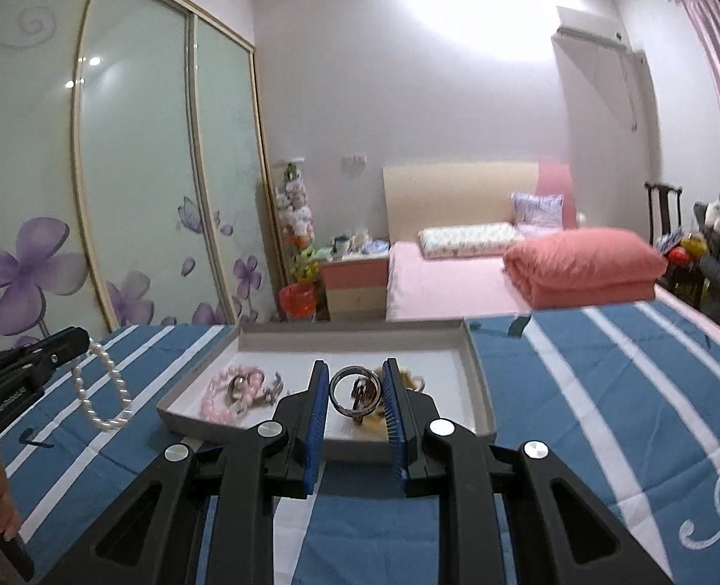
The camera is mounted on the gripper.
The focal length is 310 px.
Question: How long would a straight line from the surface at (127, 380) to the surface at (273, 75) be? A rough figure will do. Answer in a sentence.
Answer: The distance of the surface at (127, 380) from the surface at (273, 75) is about 2.4 m.

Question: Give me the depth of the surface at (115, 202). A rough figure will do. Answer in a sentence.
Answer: The distance between the lens and the surface at (115, 202) is 0.9 m.

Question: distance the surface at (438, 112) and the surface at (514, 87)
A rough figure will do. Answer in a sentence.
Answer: The vector from the surface at (438, 112) to the surface at (514, 87) has a length of 0.7 m.

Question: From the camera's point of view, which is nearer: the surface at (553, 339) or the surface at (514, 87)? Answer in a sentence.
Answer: Measured from the camera, the closer of the surface at (553, 339) and the surface at (514, 87) is the surface at (553, 339).

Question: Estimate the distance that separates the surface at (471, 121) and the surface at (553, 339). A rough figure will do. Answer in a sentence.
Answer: The surface at (471, 121) and the surface at (553, 339) sit about 2.1 m from each other.

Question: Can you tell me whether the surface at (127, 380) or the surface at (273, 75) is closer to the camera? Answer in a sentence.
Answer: Between the surface at (127, 380) and the surface at (273, 75), the one that comes first in depth is the surface at (127, 380).

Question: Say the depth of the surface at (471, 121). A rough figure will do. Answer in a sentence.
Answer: The distance between the camera and the surface at (471, 121) comes out to 1.9 m.

